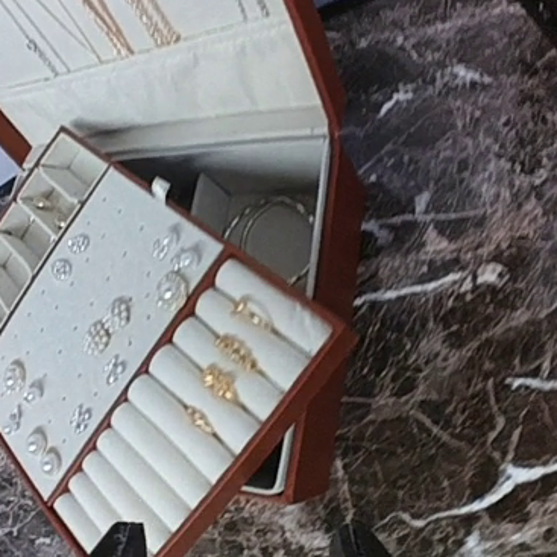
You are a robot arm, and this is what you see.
> Would nudging the camera rightward bring the box lid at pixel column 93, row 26 closer to the middle of the view?
no
> Which side of the box lid, right or left from the camera's view, can a gripper come in from sideways with no risk of bumping the jewelry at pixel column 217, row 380?
left
> Trimming the picture strip by strip from its bottom, does the jewelry survive longer than the box lid?
no
